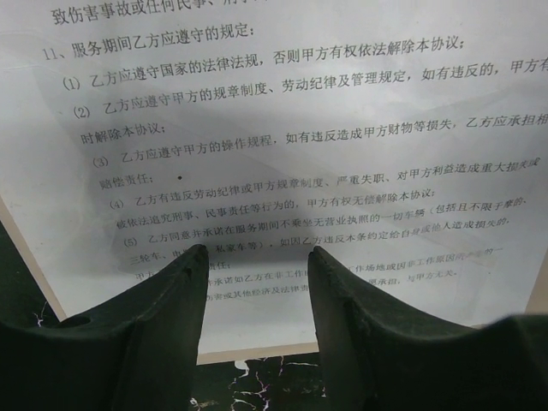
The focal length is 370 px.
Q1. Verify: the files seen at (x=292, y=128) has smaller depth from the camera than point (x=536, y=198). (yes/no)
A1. yes

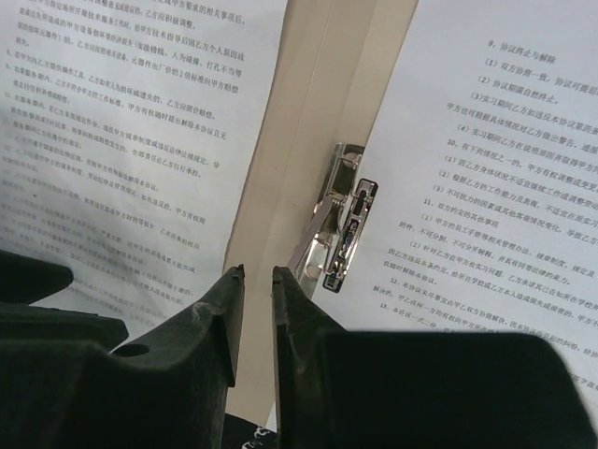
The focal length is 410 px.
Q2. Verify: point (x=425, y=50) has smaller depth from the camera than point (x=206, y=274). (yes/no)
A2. yes

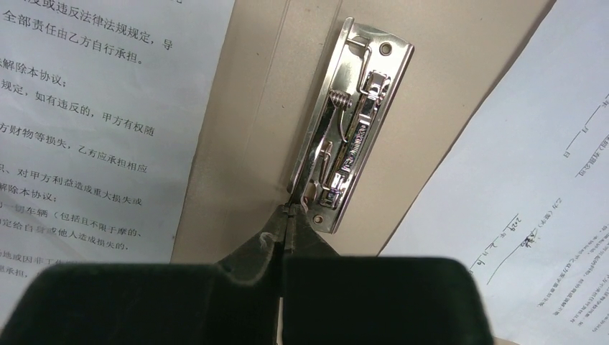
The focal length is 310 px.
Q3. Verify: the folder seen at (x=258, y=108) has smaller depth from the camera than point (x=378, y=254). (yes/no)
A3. yes

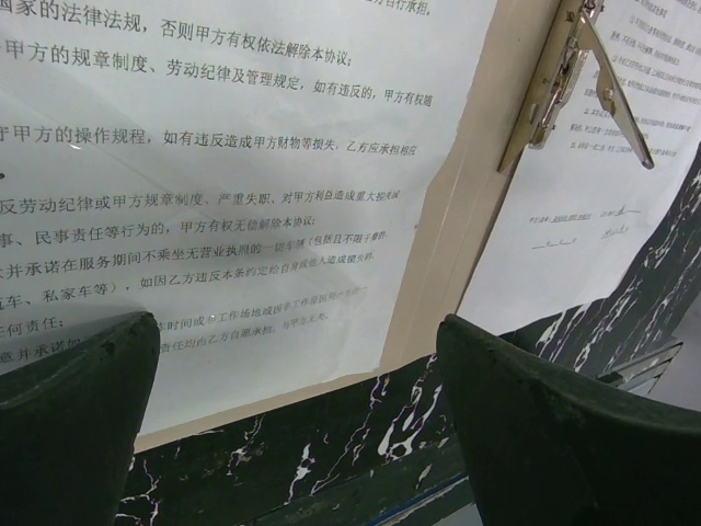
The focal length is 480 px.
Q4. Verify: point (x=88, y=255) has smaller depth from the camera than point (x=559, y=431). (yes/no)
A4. no

